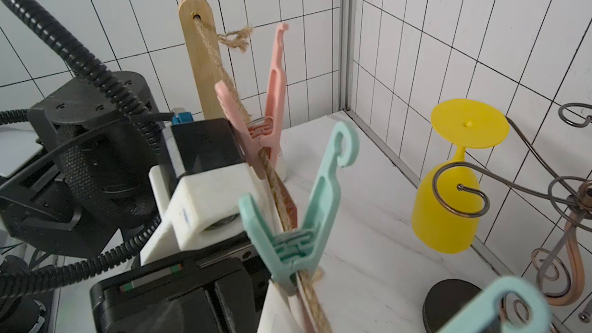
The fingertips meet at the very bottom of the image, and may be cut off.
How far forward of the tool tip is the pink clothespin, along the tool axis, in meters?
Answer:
0.081 m
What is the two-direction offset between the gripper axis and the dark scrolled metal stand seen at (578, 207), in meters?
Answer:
right: 0.223 m / down: 0.087 m
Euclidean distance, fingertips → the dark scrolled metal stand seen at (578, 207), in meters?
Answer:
0.289 m
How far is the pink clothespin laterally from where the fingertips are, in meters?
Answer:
left: 0.031 m
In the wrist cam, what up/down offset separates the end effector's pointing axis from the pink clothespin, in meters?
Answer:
up: 0.017 m
